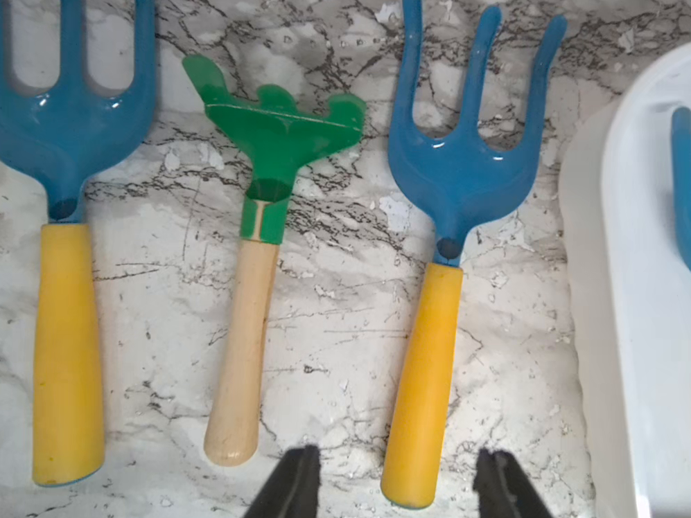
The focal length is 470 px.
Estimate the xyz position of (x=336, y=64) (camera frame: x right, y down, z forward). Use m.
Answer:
(-0.003, -0.087, 0.216)

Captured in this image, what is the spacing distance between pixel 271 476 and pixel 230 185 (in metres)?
0.15

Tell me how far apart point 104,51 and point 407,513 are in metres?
0.25

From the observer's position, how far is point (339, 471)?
23.9cm

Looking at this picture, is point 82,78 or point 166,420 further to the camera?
point 166,420

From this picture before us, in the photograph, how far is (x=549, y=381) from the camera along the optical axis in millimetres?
233

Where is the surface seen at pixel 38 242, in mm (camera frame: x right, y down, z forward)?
(-137, -9, 227)

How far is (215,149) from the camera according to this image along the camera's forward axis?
0.22 m

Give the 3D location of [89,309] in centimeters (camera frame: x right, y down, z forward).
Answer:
(-10.9, 1.9, 21.8)

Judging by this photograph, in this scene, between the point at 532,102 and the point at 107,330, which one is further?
the point at 107,330

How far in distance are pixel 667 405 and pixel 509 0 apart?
208 mm

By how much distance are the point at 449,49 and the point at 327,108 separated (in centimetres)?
6.6

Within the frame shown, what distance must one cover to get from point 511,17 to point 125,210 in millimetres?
203

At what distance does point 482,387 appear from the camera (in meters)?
0.23

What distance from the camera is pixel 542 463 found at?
9.37 inches

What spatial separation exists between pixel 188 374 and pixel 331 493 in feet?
0.28

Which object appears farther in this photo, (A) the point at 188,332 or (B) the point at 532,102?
(A) the point at 188,332

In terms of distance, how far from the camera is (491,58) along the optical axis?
0.21 metres

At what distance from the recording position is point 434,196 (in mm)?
213

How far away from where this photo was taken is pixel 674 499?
23.6 centimetres

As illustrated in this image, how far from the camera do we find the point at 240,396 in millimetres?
209
